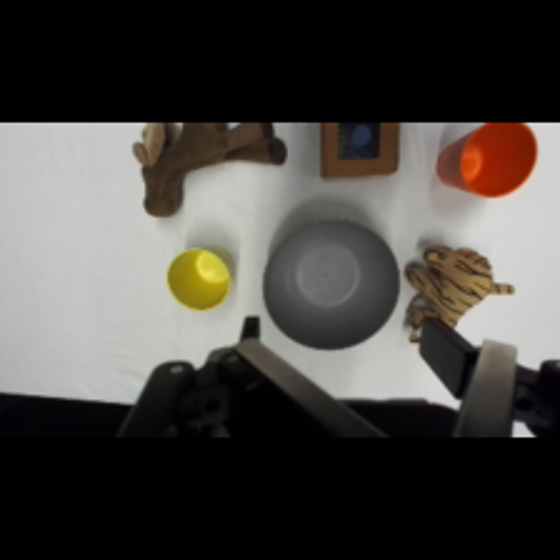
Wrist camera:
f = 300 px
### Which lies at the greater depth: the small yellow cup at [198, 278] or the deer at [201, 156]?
The small yellow cup.

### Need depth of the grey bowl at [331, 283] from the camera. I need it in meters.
About 0.449m.

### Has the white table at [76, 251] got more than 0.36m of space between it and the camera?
Yes.

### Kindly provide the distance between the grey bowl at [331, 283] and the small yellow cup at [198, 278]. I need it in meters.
About 0.195m.

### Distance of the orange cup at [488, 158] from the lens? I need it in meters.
About 0.387m.

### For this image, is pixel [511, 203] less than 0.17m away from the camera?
No.

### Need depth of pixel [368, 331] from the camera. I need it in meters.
About 0.413m.

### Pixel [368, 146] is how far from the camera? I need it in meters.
About 0.369m.

